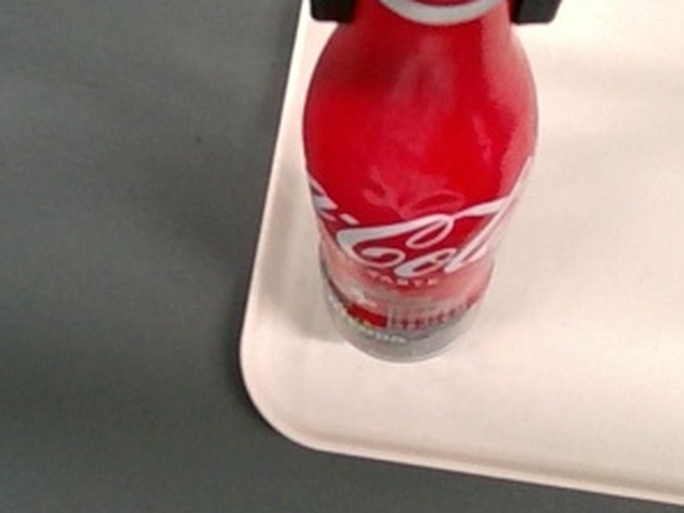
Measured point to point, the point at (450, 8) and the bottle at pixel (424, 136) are 4.0 centimeters apart.
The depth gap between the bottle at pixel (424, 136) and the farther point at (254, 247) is 15.1 centimeters.
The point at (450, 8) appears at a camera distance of 13.8 centimeters.
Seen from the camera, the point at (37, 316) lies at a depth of 32.0 centimeters.
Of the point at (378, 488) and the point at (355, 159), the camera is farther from the point at (378, 488).
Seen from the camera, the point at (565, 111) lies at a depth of 33.5 centimeters.
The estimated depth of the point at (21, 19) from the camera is 33.6 centimeters.
